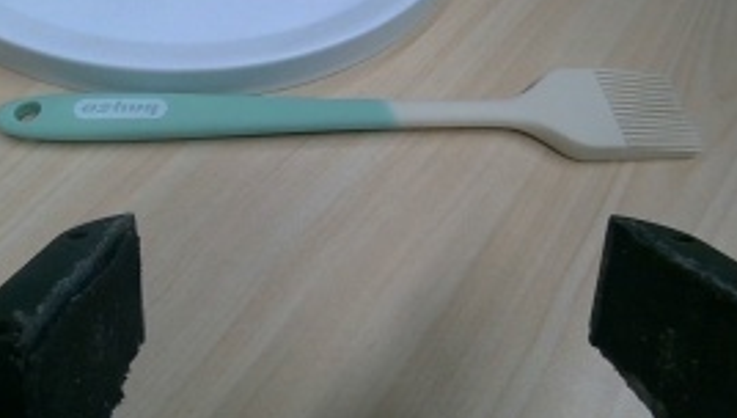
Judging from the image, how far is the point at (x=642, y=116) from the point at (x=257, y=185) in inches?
4.7

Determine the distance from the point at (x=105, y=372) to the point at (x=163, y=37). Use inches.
4.6

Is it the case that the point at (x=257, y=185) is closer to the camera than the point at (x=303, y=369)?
No

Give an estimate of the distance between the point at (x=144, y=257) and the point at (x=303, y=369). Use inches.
1.9

